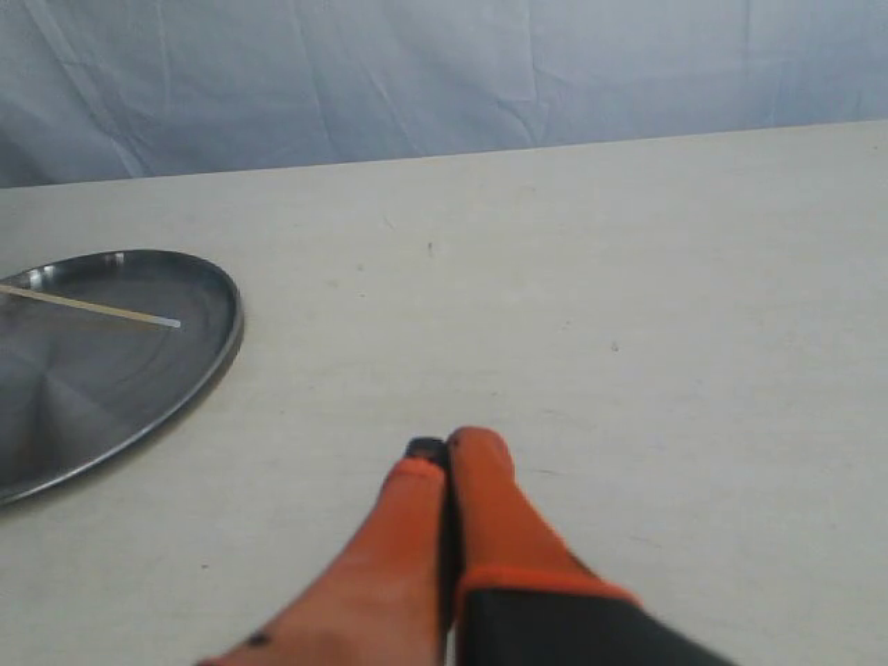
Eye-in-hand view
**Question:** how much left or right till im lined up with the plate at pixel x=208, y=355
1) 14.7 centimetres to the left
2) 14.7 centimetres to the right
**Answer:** 1)

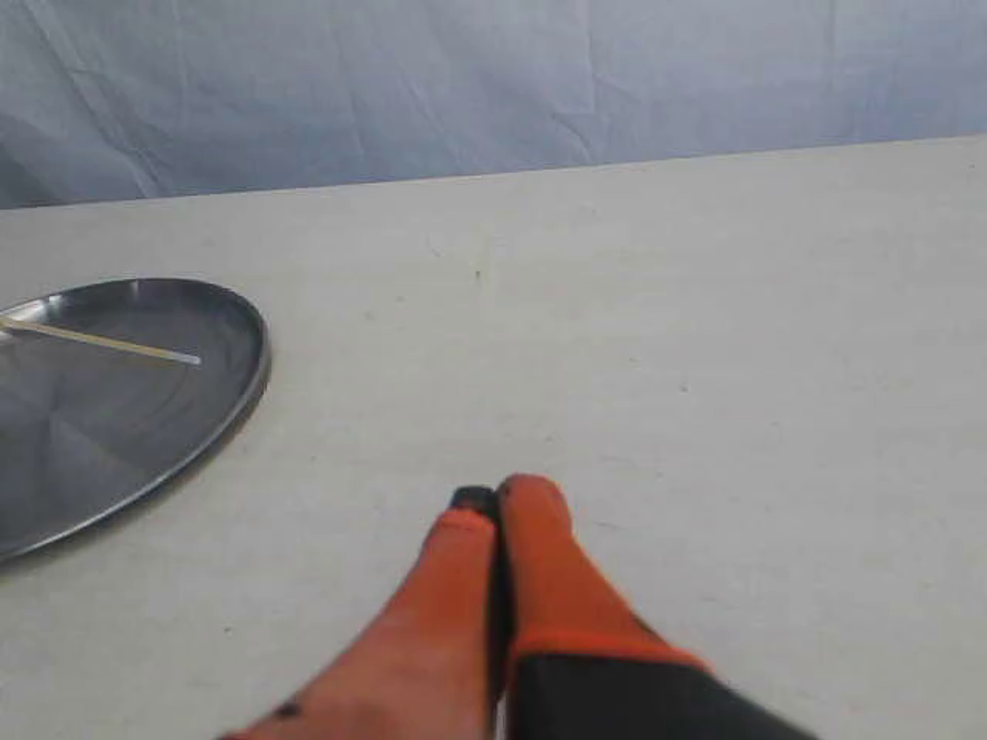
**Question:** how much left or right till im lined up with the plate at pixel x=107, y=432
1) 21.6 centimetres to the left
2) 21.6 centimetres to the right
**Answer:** 1)

